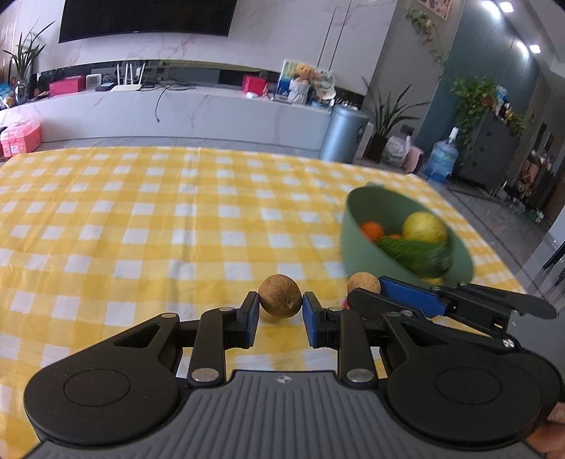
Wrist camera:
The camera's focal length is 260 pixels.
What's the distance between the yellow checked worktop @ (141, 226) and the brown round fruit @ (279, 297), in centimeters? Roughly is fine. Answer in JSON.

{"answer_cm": 25}

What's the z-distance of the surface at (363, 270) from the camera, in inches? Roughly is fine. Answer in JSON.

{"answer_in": 11}

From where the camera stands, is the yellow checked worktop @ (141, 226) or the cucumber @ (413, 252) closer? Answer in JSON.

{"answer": "cucumber"}

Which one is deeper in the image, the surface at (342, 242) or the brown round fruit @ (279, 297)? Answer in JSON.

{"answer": "surface at (342, 242)"}

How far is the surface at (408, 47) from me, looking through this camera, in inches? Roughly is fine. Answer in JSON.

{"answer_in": 66}

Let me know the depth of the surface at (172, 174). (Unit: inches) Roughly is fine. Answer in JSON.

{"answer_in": 16}

